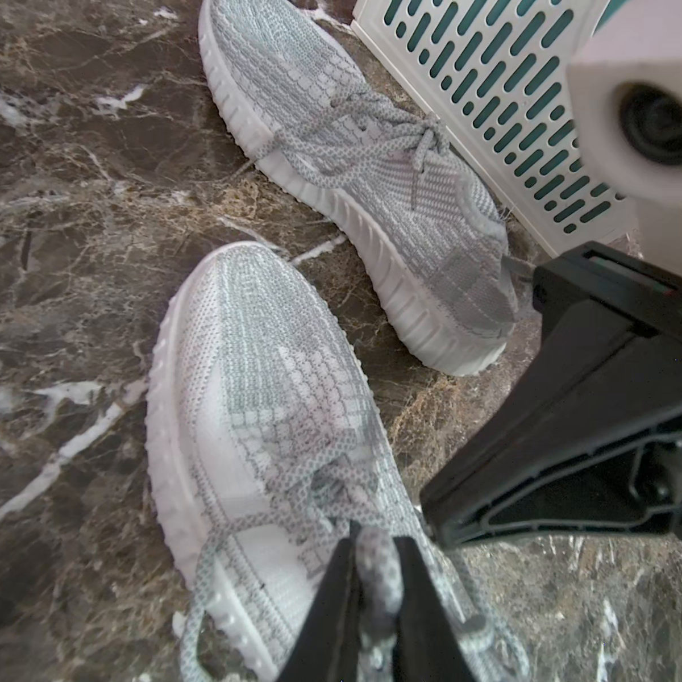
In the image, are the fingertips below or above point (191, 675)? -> above
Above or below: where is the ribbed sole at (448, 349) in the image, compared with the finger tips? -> above
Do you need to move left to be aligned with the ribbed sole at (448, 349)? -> no
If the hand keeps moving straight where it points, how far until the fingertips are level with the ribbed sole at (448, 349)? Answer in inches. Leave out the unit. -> 4.8
